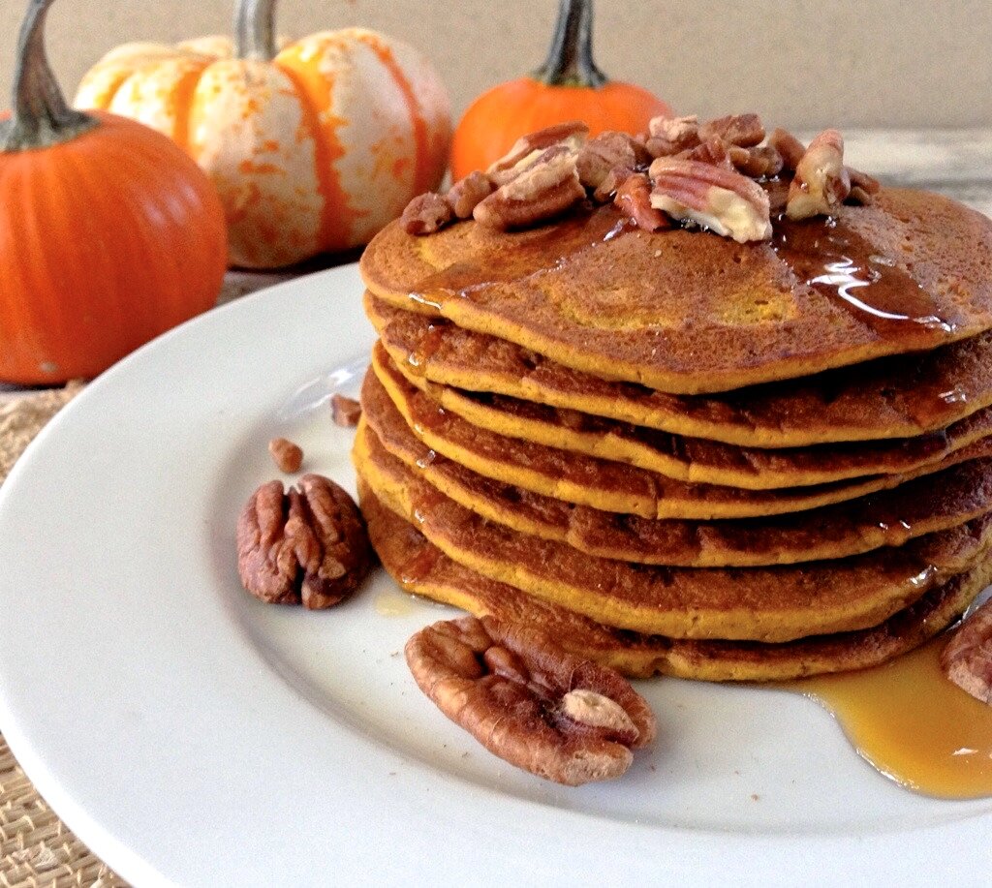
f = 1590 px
Measured in 3D, the distance from the spot at pixel (x=632, y=494) to the chopped pecan seen at (x=531, y=698) is 2.9 centimetres.
Compared with the spot at pixel (x=445, y=430), the spot at pixel (x=93, y=410) is farther from the lens by 4.1 centimetres.
The range from the camera to the chopped pecan seen at (x=531, y=698) is 20.1 centimetres.
The spot at pixel (x=632, y=494) is at a depth of 20.5 centimetres.
The spot at pixel (x=694, y=300) appears at a camera distance of 20.7 centimetres.
